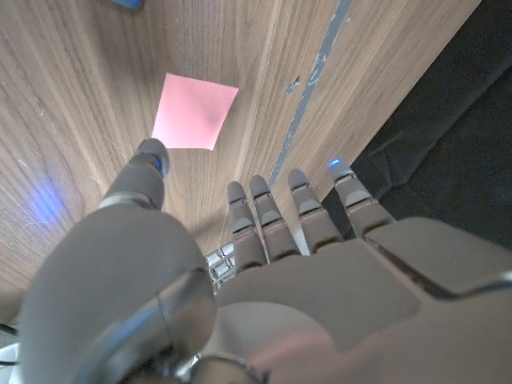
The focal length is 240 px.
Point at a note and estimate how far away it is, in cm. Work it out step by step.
Position in the image: (194, 112)
Endpoints: (186, 147), (202, 80)
Apparent size = sqrt((202 - 186)^2 + (147 - 80)^2) = 69 px
Physical size ≈ 7.3 cm
Distance from the camera = focal length * physical size / apparent size = 240 * 7.3 / 69 = 25.4 cm
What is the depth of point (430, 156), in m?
0.437
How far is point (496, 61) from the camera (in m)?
0.325
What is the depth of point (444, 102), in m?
0.391
